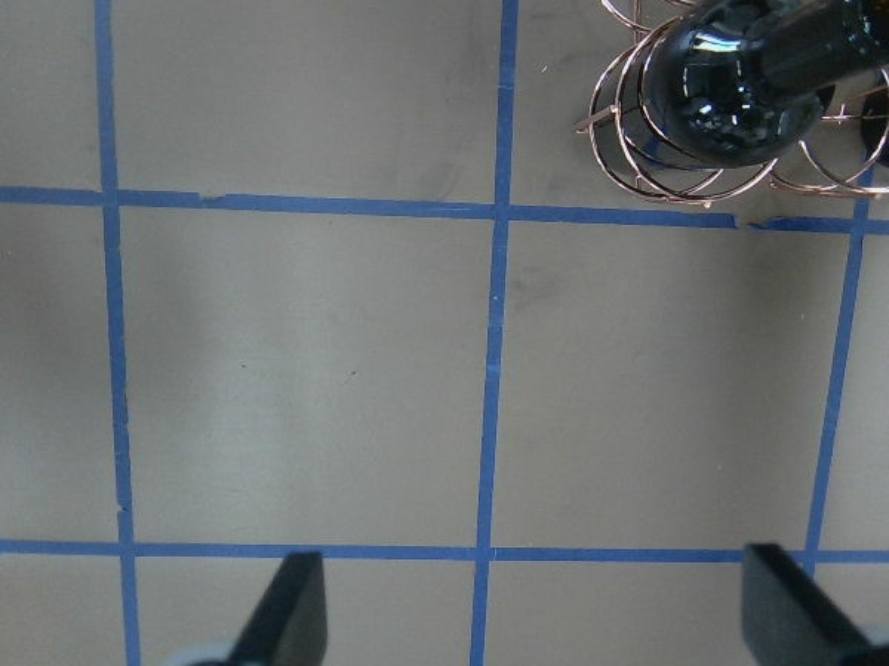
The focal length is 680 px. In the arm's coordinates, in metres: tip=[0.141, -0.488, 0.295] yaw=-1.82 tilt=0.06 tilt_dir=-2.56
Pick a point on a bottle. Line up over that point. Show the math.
Bottle: at (738, 77)
Going straight down, the gripper lands at: (478, 340)
Offset right in the picture ≈ 0.092 m
Offset up in the picture ≈ 0.132 m
Picture right, in the arm's axes = (cos(yaw), sin(yaw)) = (cos(-1.82), sin(-1.82)) = (-0.247, -0.969)
Picture up, in the arm's axes = (-sin(yaw), cos(yaw)) = (0.969, -0.247)
Move = offset right * picture right + offset up * picture up = 0.092 * (-0.247, -0.969) + 0.132 * (0.969, -0.247) = (0.105, -0.122) m
New position = tip + move = (0.141, -0.488) + (0.105, -0.122) = (0.246, -0.610) m
Length of the move = sqrt(0.105^2 + (-0.122)^2) = 0.161 m
Lined up to begin with (within 0.02 m)? 0.161 >= 0.02, so no
